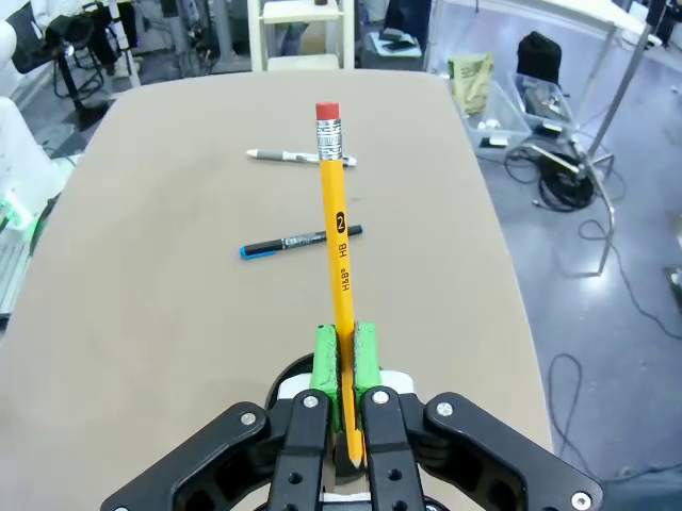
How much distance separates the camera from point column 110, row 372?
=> 31.7 centimetres
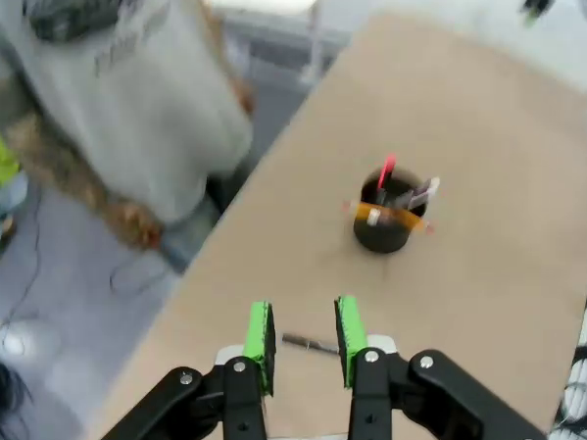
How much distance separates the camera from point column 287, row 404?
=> 40.3 centimetres
